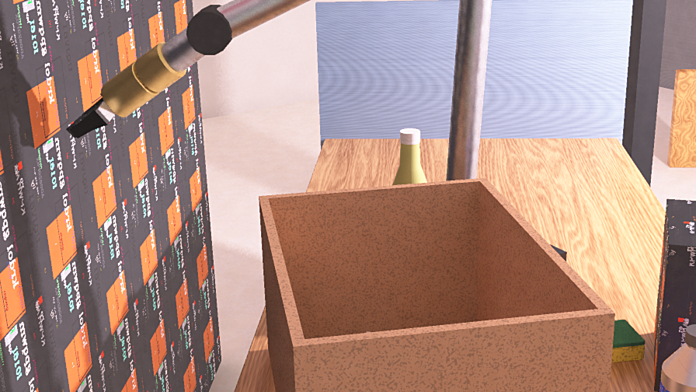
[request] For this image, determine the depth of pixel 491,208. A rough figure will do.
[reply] 119 cm
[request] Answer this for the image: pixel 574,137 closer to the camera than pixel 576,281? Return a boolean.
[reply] false
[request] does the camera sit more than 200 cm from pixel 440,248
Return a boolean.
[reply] false
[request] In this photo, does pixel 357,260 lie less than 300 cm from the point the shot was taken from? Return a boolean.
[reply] true
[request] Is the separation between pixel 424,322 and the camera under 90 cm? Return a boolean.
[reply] false
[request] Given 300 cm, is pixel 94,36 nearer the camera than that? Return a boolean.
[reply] true
